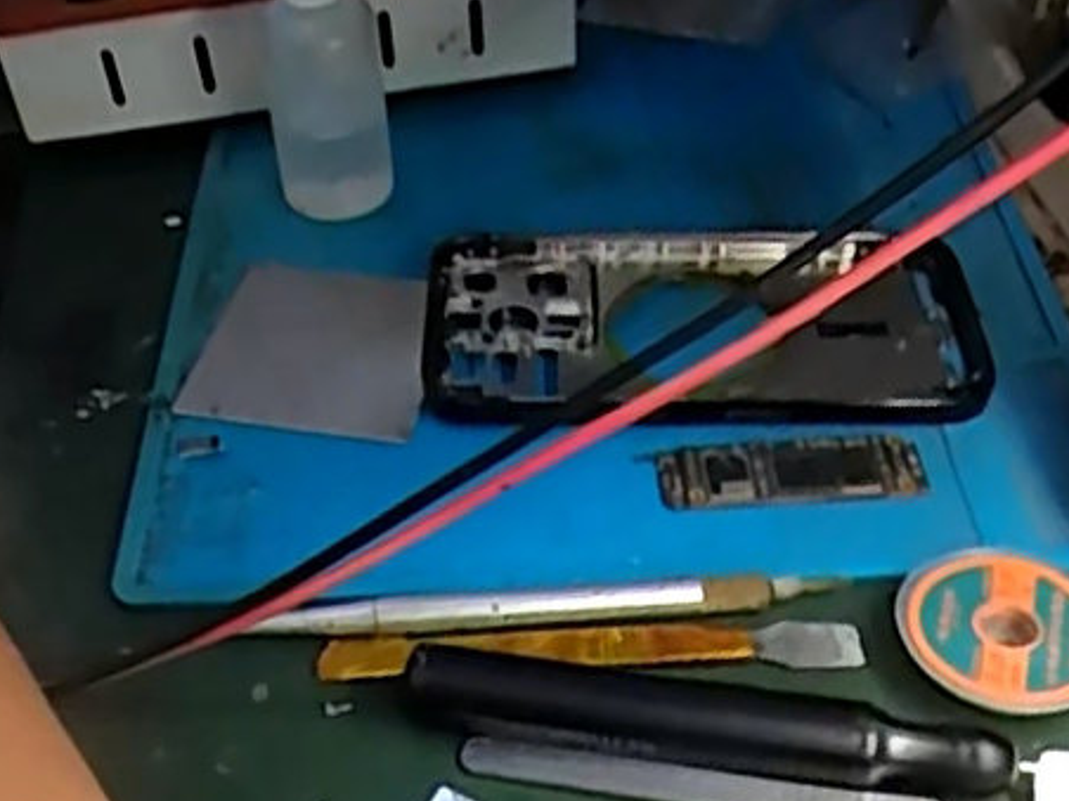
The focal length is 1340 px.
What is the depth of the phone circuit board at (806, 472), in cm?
33.1
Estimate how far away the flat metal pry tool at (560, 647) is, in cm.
30.3
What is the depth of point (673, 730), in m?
0.274
